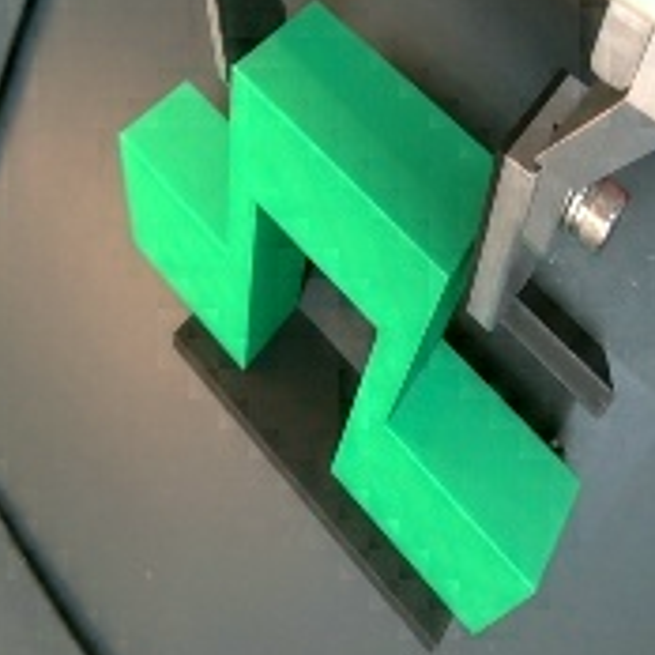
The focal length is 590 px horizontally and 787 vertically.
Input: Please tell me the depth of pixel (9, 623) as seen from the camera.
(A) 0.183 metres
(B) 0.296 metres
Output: B
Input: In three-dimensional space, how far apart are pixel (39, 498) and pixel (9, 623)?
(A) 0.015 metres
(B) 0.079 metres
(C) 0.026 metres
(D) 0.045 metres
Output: D
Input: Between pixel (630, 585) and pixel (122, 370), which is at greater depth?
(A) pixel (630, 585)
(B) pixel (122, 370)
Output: B
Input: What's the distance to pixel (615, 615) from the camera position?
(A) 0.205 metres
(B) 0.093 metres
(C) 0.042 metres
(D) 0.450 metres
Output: A
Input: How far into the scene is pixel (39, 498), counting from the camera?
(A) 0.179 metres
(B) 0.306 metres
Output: B
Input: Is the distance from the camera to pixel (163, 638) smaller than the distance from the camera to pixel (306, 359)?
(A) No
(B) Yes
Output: A
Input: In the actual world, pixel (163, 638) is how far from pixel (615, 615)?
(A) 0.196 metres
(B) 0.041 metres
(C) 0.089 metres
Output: A
